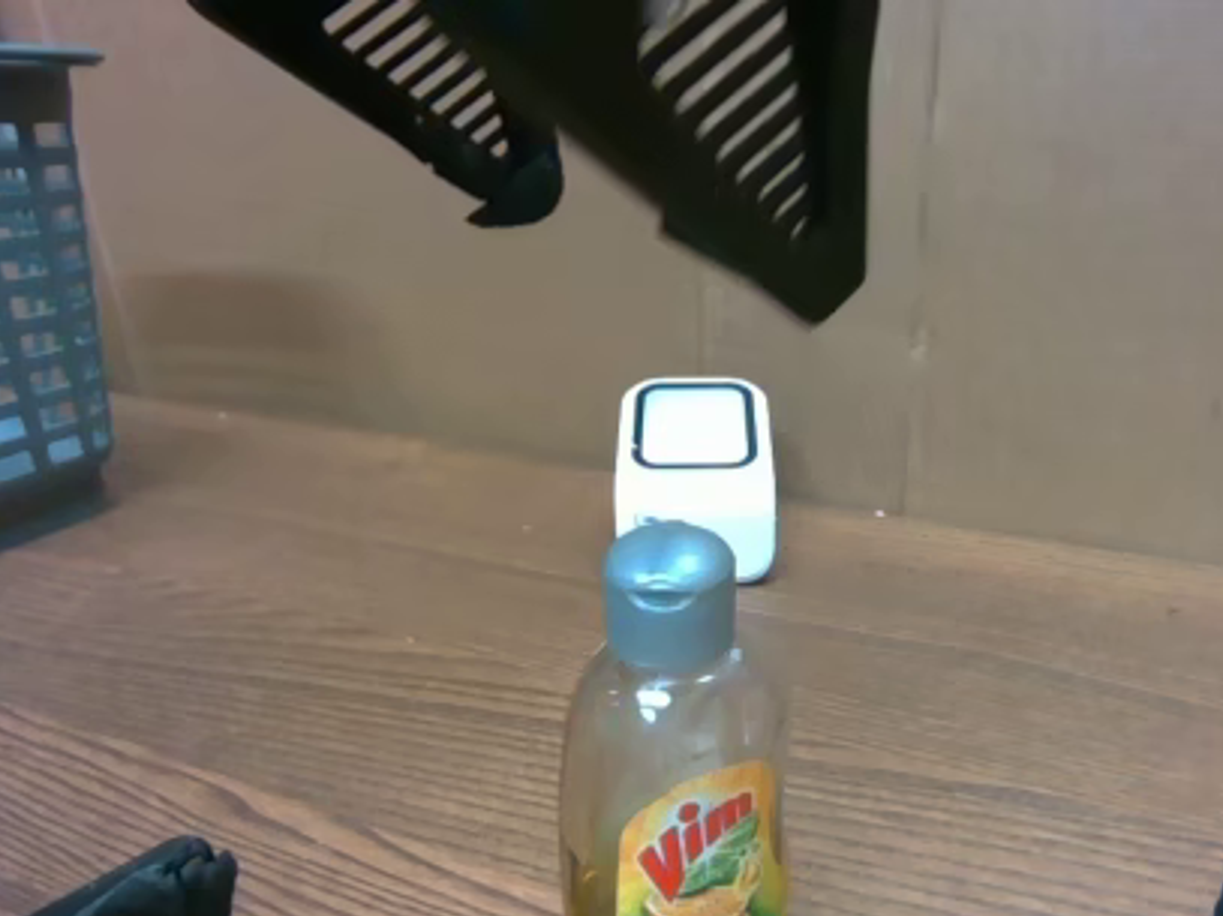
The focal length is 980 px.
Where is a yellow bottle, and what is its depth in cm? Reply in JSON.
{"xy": [680, 734], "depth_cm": 22.8}
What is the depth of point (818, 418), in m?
0.656
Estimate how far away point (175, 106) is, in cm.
78.7
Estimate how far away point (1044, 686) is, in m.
0.468
